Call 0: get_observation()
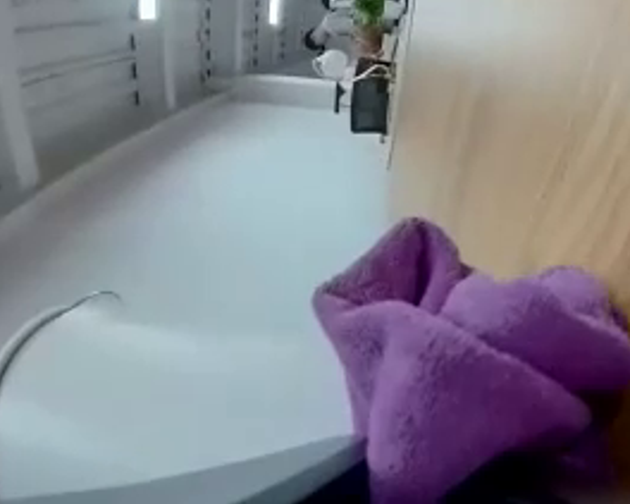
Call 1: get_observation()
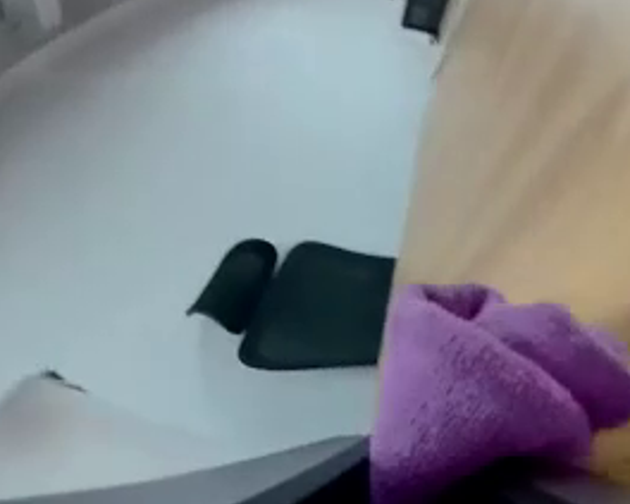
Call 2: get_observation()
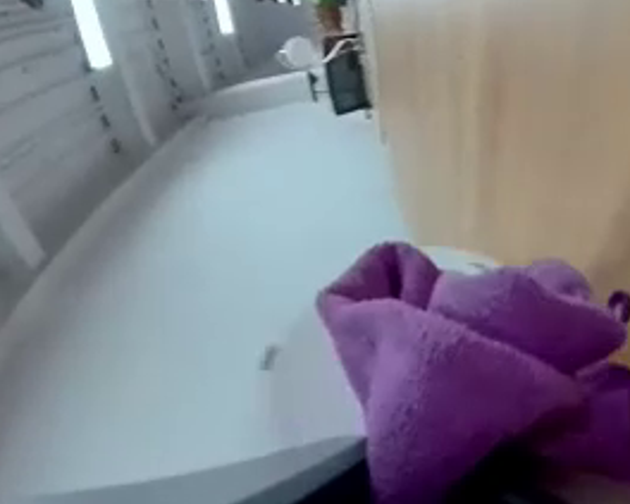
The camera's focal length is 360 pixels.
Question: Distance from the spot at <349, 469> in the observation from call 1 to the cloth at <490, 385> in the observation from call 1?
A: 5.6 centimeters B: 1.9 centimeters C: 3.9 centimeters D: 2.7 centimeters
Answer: C

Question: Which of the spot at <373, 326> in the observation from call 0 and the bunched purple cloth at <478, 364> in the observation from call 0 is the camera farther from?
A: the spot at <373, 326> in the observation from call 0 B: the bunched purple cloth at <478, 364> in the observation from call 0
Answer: A

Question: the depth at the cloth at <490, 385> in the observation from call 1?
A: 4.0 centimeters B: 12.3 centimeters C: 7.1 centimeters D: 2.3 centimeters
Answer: C

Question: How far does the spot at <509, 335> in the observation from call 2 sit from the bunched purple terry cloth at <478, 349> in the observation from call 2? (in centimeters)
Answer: 1.6 centimeters.

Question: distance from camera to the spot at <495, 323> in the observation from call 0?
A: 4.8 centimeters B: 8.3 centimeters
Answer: B

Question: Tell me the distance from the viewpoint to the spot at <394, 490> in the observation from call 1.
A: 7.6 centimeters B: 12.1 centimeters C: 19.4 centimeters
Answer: A

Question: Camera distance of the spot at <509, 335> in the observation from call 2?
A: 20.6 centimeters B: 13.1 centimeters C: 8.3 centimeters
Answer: C

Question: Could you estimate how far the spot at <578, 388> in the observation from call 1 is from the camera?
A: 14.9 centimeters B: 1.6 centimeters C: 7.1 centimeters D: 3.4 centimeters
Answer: C

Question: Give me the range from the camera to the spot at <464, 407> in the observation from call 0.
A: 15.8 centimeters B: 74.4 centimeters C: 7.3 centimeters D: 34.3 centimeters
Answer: C

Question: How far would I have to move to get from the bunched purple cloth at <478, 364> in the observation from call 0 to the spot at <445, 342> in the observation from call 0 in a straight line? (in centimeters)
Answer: 0.9 centimeters.

